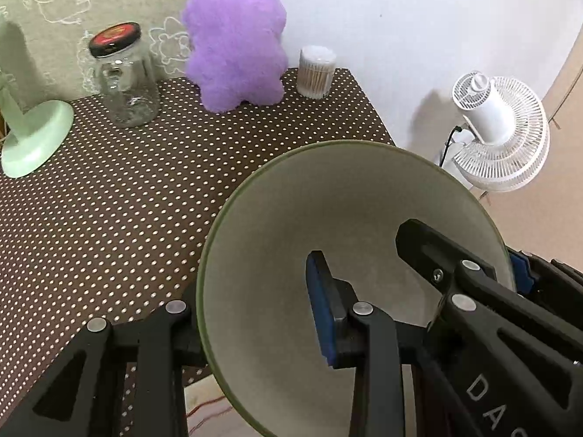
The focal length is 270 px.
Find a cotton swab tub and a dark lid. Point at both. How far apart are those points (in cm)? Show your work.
Cotton swab tub: pixel (316, 71), depth ≈ 35.8 cm
Dark lid: pixel (115, 39), depth ≈ 24.1 cm
Offset in the image plane ≈ 24.5 cm
Depth offset = 35.8 − 24.1 = 11.7 cm
Straight-line distance = √(offset in the image plane² + depth offset²) = √(24.5² + 11.7²) = 27.2 cm
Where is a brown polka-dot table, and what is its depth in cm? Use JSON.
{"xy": [126, 188], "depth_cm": 29.4}
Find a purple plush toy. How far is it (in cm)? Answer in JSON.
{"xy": [235, 35], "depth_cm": 29.6}
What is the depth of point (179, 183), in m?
0.302
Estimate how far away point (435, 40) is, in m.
0.432
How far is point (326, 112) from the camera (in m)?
0.386
